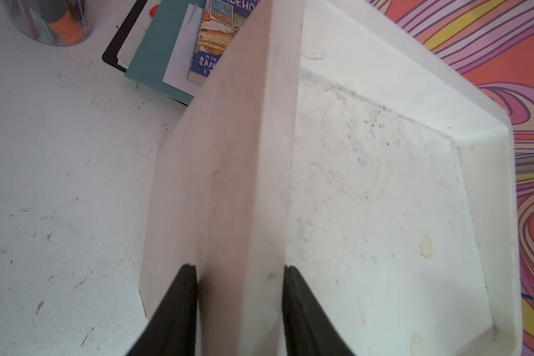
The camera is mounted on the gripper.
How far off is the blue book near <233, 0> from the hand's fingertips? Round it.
39 centimeters in a straight line.

